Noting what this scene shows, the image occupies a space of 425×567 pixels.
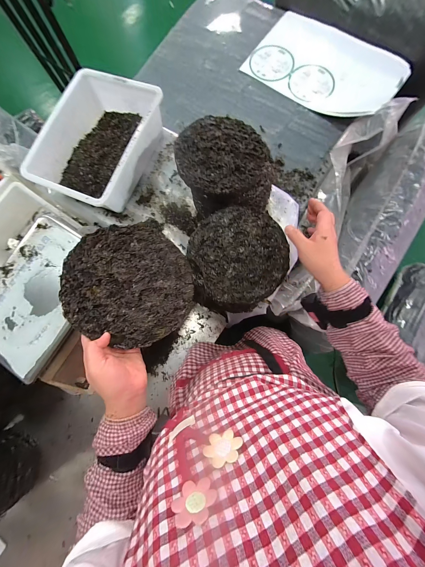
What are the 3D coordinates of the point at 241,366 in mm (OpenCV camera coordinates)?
(59, 165, 423)

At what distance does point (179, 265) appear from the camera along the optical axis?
0.373 m

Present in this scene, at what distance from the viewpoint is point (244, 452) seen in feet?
0.715

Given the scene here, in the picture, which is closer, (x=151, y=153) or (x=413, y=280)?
(x=151, y=153)

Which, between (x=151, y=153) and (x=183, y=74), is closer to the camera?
(x=151, y=153)

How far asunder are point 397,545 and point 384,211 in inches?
27.03

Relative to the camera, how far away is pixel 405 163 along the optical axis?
0.623 m

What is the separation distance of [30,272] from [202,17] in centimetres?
113.1

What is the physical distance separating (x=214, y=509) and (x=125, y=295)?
0.898 feet

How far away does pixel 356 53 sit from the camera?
77.0cm

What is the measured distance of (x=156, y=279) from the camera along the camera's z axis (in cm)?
35.6

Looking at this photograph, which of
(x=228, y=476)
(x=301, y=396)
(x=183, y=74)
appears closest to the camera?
(x=228, y=476)

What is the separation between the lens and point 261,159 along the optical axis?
0.466 metres

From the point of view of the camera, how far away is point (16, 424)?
0.719 m

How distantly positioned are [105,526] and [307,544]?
0.875ft

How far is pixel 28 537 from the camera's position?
0.660m

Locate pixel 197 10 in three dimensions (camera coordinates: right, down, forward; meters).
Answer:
(-0.058, -1.068, 0.831)

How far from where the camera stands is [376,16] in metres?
0.708

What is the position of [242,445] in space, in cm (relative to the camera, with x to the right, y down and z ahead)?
(3.2, 16.9, 22.2)

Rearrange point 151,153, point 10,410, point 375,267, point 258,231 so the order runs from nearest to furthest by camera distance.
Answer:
point 258,231 → point 375,267 → point 151,153 → point 10,410

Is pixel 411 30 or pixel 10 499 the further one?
pixel 411 30

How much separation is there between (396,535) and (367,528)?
0.020 m

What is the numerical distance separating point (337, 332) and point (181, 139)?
1.668 feet
